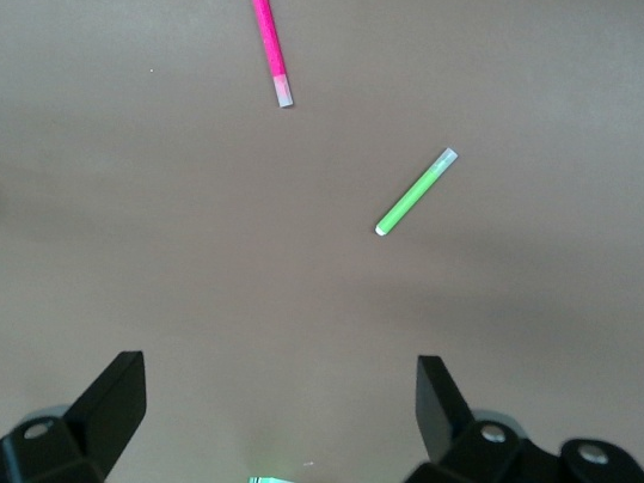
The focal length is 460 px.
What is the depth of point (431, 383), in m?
0.13
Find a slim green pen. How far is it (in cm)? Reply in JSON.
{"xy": [416, 191], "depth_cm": 54.8}
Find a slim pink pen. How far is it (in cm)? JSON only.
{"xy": [270, 46], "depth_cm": 52.5}
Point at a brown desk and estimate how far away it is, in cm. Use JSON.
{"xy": [504, 28], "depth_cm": 51.5}
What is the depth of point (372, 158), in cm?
55.4
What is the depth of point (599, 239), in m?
0.56
